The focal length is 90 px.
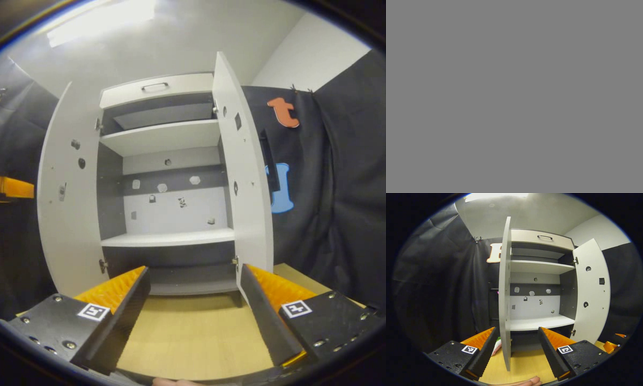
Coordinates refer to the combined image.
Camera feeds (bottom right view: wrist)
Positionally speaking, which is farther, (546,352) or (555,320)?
(555,320)

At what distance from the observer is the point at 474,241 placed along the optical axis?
30.54 inches

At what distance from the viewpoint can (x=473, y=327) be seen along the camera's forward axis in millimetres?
738

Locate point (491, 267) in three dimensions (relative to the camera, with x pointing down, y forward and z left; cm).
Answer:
(-24.2, 80.2, 22.4)

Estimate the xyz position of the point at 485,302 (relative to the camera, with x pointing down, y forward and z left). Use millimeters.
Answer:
(149, 809, 290)

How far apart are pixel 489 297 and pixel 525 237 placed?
65.4 centimetres

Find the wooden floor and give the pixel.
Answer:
(523, 364)

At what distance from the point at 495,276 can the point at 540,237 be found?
21.94 inches

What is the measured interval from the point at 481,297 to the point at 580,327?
34.79 inches

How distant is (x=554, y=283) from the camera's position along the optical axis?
2.333 feet

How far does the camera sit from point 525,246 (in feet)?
1.65

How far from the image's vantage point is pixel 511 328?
1.468 feet

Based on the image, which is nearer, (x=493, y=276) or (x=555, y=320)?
(x=555, y=320)

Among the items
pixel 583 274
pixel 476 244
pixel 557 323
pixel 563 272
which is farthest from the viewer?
pixel 476 244

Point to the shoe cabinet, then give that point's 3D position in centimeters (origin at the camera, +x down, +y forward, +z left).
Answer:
[539, 265], at (-17.1, 50.6, -15.9)

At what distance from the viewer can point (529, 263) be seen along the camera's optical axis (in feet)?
1.54

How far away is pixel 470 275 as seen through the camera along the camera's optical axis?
0.76 metres

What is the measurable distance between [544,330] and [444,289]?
0.69m

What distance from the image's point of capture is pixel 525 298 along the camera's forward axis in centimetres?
71.6
